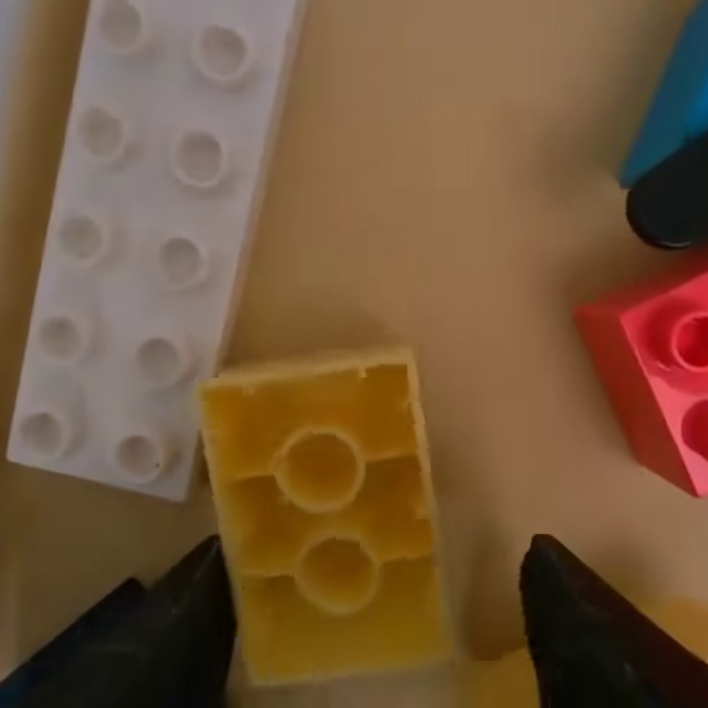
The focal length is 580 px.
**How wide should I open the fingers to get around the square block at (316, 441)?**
3.1 centimetres, roughly.

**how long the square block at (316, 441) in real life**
It comes to about 4.5 centimetres.

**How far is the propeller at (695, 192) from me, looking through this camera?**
7.9 centimetres.

